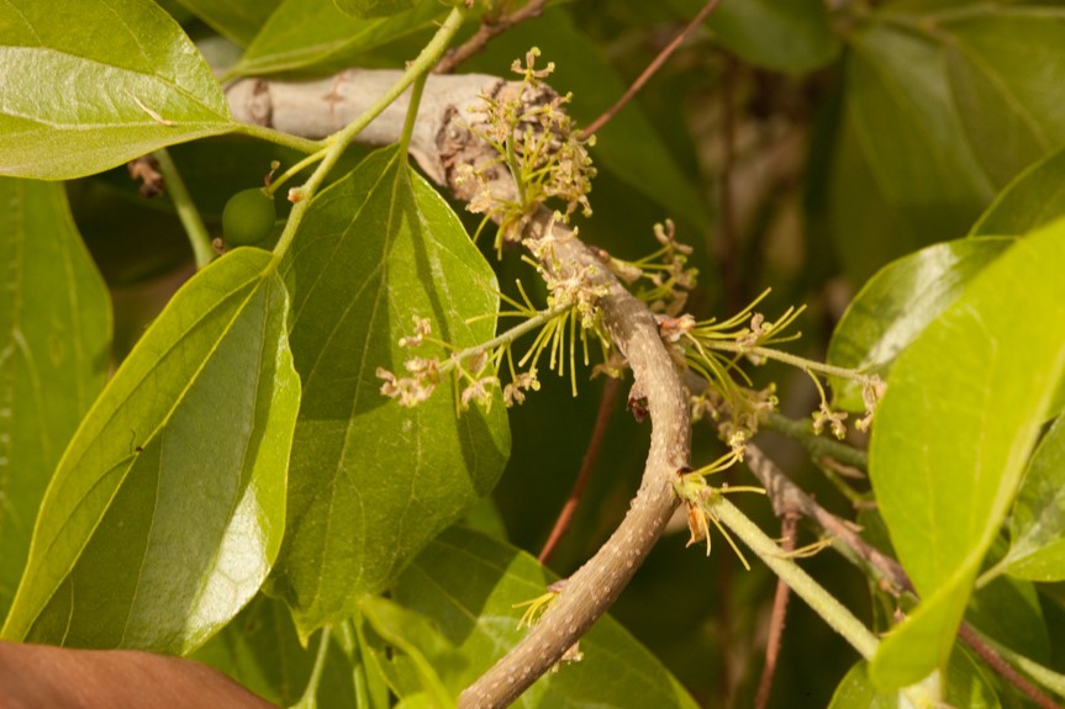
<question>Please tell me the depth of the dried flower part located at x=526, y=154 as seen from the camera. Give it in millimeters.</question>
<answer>The dried flower part located at x=526, y=154 sits about 226 mm away.</answer>
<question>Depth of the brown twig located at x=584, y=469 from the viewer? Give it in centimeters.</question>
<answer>Approximately 26 cm.</answer>
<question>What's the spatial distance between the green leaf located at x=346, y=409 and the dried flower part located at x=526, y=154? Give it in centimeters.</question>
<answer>About 4 cm.</answer>
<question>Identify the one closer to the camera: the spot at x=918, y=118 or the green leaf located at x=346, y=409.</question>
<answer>I'd say the green leaf located at x=346, y=409.</answer>
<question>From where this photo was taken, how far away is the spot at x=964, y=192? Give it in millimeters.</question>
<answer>About 337 mm from the camera.</answer>
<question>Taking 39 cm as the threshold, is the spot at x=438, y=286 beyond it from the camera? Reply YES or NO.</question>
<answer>NO.</answer>
